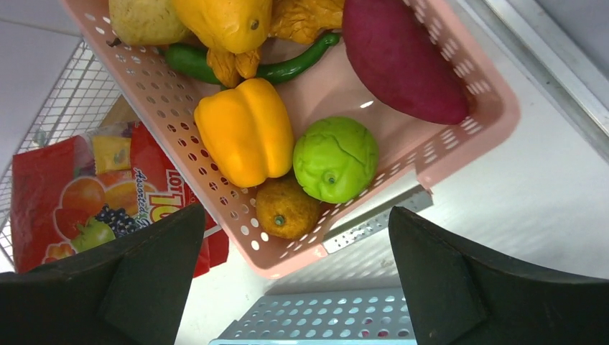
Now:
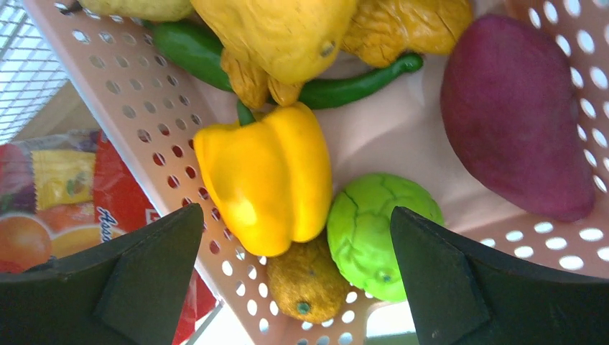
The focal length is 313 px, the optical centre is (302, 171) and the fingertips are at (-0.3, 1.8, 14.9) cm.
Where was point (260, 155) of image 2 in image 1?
[233, 107]
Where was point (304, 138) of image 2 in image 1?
[262, 94]
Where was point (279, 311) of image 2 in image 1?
[268, 237]
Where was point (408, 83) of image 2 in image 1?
[335, 55]
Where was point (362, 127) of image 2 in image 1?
[313, 92]
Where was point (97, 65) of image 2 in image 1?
[131, 73]
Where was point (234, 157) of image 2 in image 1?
[217, 113]
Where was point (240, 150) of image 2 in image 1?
[220, 107]
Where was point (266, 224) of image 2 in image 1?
[244, 159]
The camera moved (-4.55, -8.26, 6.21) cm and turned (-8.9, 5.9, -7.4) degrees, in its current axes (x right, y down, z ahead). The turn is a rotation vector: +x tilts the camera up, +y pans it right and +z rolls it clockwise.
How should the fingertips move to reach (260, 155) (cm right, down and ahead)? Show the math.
In image 1: (233, 107)
Lens distortion: small
Without the rotation = (233, 107) rotated by (8.9, -5.9, 7.4) degrees = (207, 40)
Parallax in y = 40 − 155 = -115 px
Pixels from centre = 40 − 171 = -131 px
Depth = (focal length × move down − pixels from centre × move ahead) ÷ parallax = (313 × (-8.26) − (-131) × 6.21) ÷ (-115) = (-2585.38 − (-813.51)) ÷ (-115) = -1771.87 ÷ (-115) = 15.4 cm
Right of the camera = (x − centre x) × depth ÷ focal length = (260 − 302) × 15.4 ÷ 313 = -2.1 cm
Down from the camera = (y − centre y) × depth ÷ focal length = (155 − 171) × 15.4 ÷ 313 = -0.8 cm
From the fingertips = (right, down, depth) − fingertips = (-2.1, -0.8, 15.4) − (-0.3, 1.8, 14.9) = (-1.8, -2.6, 0.5) cm
Would closing now pinch that exact spot? no
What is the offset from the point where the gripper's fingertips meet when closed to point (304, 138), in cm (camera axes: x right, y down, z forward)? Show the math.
In image 1: (262, 94)
Lens distortion: small
Without the rotation = (262, 94) rotated by (8.9, -5.9, 7.4) degrees = (240, 31)
Parallax in y = 31 − 138 = -107 px
Pixels from centre = 31 − 171 = -140 px
Depth = (focal length × move down − pixels from centre × move ahead) ÷ parallax = (313 × (-8.26) − (-140) × 6.21) ÷ (-107) = (-2585.38 − (-869.4)) ÷ (-107) = -1715.98 ÷ (-107) = 16.0 cm
Right of the camera = (x − centre x) × depth ÷ focal length = (304 − 302) × 16.0 ÷ 313 = 0.1 cm
Down from the camera = (y − centre y) × depth ÷ focal length = (138 − 171) × 16.0 ÷ 313 = -1.7 cm
From the fingertips = (right, down, depth) − fingertips = (0.1, -1.7, 16.0) − (-0.3, 1.8, 14.9) = (0.4, -3.5, 1.1) cm
Would closing now pinch that exact spot? no
